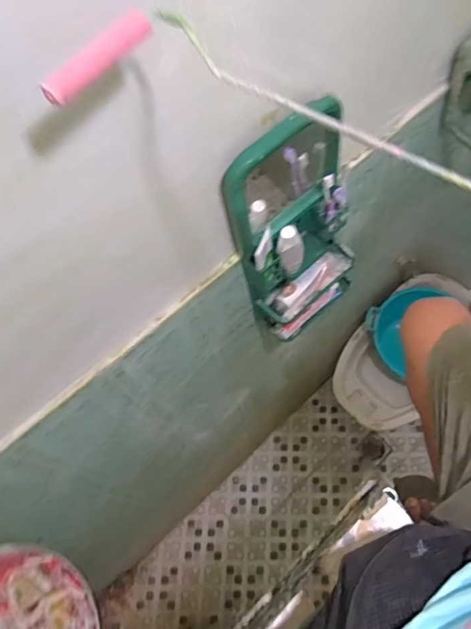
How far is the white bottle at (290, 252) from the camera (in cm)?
96.1
